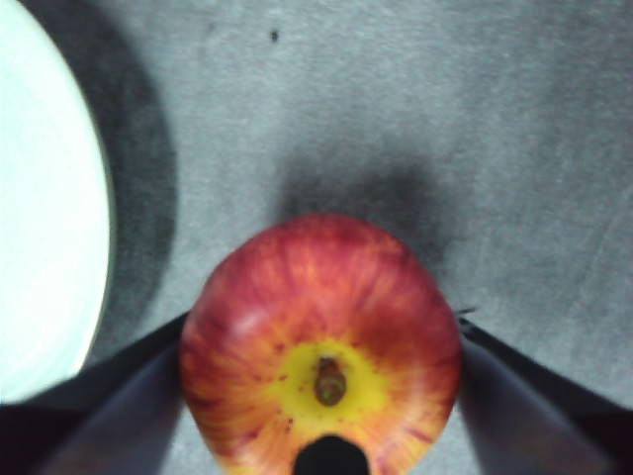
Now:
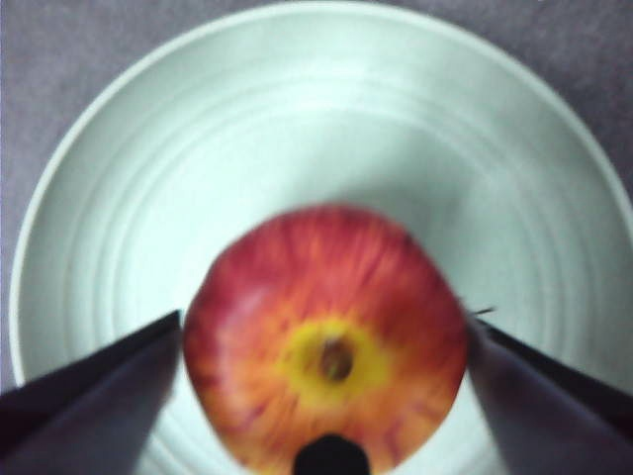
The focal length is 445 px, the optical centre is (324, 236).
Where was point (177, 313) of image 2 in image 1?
on the gripper
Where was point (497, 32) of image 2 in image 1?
out of view
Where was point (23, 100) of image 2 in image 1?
out of view
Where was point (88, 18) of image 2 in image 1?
out of view
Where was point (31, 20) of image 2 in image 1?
out of view
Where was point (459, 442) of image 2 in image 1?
[60, 303]
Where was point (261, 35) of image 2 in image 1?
out of view
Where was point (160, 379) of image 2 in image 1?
on the gripper
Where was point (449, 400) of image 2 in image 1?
moved
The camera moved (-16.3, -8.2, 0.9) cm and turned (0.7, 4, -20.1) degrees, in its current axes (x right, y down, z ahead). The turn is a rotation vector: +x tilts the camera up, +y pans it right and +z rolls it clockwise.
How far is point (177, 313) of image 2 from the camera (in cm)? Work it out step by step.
In image 1: it moves with the camera, so can't triangulate
Depth ≈ 12.6 cm
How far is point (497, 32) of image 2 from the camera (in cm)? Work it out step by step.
In image 1: out of view, so can't triangulate
Depth ≈ 16.0 cm
